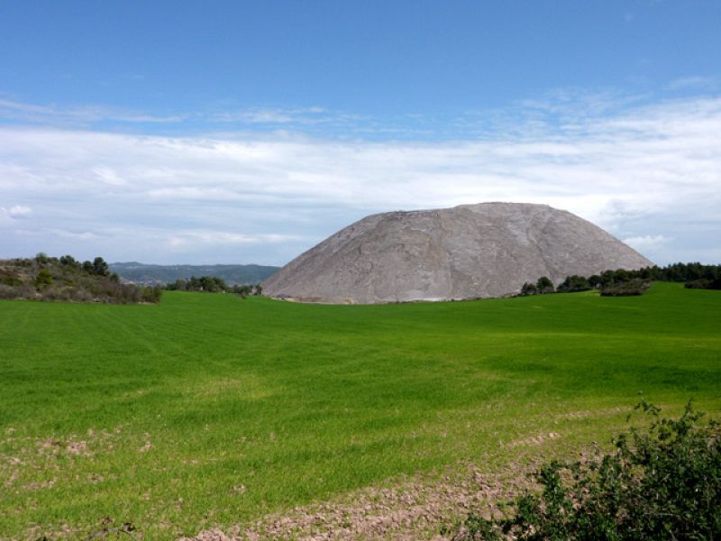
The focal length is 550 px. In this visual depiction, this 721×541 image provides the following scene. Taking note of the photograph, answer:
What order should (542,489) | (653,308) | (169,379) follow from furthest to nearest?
(653,308) > (169,379) > (542,489)

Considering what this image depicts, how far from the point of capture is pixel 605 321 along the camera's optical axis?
54656 millimetres

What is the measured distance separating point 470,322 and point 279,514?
1903 inches

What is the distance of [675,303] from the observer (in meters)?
66.6

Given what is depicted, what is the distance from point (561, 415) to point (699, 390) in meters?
6.72

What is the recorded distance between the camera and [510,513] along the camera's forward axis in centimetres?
932

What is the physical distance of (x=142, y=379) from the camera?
66.6ft

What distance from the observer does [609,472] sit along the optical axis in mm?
7891

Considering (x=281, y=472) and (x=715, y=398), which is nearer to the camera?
(x=281, y=472)

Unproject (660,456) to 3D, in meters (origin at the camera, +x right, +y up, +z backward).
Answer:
(4.83, -3.00, -8.88)

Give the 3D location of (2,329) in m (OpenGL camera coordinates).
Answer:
(-22.62, -3.73, -34.81)

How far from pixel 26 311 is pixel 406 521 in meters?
51.3

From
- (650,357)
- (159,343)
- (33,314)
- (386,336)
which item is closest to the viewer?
(650,357)

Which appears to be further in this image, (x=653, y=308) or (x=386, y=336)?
(x=653, y=308)

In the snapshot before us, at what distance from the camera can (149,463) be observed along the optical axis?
37.6ft

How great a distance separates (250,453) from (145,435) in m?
3.04

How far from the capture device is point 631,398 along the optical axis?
18.1 metres

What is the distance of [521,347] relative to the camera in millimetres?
30672

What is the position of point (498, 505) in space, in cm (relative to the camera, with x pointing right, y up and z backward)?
(206, -350, -822)

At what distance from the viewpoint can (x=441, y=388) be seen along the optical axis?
19.8 m

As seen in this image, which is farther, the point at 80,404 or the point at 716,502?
the point at 80,404

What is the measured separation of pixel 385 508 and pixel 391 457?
8.32 feet

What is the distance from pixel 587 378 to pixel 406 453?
11.9 m
